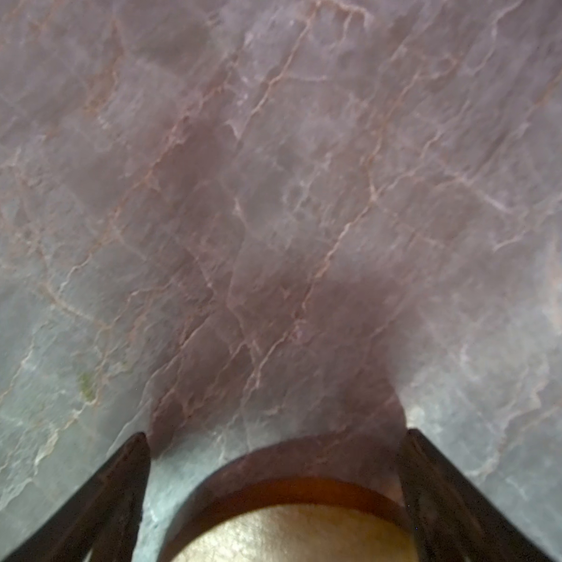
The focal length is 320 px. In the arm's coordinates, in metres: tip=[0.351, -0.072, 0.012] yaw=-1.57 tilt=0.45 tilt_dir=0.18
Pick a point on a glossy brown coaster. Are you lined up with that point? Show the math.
Glossy brown coaster: at (287, 533)
Spot straight below the gripper: (266, 446)
Error right in the picture ≈ 0.006 m
Error up in the picture ≈ -0.020 m
Picture right, in the arm's axes = (cos(yaw), sin(yaw)) = (cos(-1.57), sin(-1.57)) = (0.001, -1.000)
Picture up, in the arm's axes = (-sin(yaw), cos(yaw)) = (1.000, 0.001)
Move = error right × picture right + error up × picture up = 0.006 × (0.001, -1.000) + (-0.020) × (1.000, 0.001) = (-0.020, -0.006) m
Target = tip + move = (0.351, -0.072) + (-0.020, -0.006) = (0.331, -0.078) m
Distance to move = √((-0.020)² + (-0.006)²) = 0.021 m
Lined up (within 0.02 m)? 0.021 ≥ 0.02, so no
